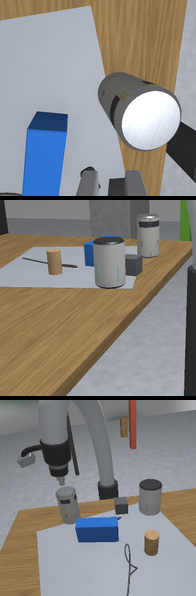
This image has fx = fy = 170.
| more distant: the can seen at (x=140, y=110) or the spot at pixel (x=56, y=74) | The spot at pixel (x=56, y=74). |
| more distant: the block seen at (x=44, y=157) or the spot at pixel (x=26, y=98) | The spot at pixel (x=26, y=98). |
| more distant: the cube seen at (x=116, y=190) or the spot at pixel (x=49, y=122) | The cube seen at (x=116, y=190). |
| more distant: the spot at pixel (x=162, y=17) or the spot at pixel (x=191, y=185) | The spot at pixel (x=191, y=185). |
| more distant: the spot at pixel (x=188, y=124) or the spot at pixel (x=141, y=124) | The spot at pixel (x=188, y=124). |
